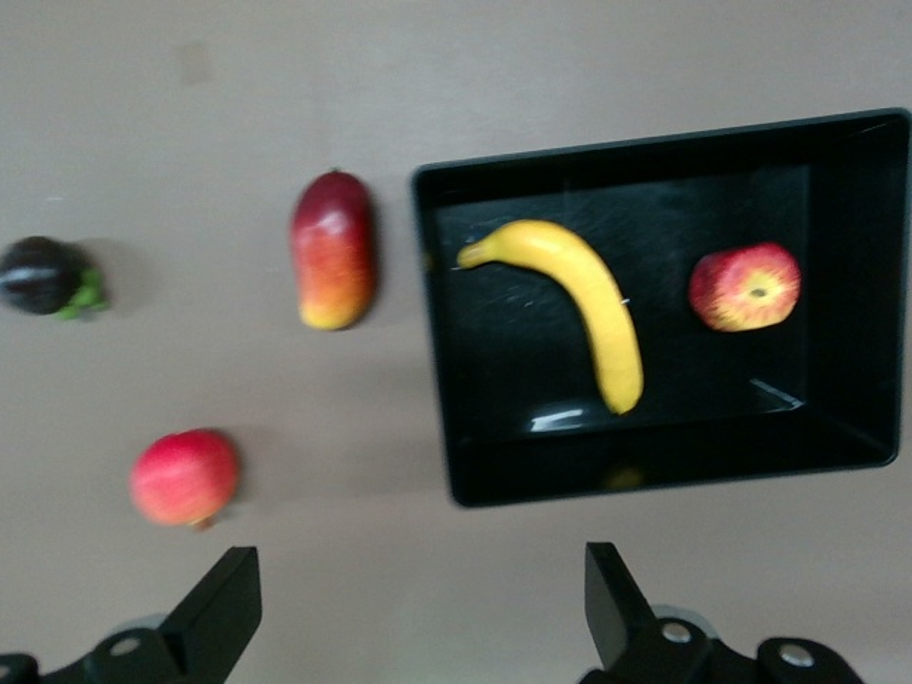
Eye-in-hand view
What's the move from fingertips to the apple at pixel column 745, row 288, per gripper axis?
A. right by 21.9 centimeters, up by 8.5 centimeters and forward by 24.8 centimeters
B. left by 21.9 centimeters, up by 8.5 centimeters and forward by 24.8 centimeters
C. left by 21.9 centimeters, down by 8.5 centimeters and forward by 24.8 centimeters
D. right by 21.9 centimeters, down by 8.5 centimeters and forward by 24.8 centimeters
A
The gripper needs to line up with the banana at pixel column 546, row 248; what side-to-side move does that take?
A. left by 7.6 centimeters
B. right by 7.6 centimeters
B
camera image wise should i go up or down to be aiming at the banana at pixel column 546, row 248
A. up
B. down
A
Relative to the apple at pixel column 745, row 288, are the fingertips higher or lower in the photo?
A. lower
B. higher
A
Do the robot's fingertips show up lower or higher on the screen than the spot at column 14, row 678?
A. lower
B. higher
B
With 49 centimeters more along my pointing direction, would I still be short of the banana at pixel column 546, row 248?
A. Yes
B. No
B
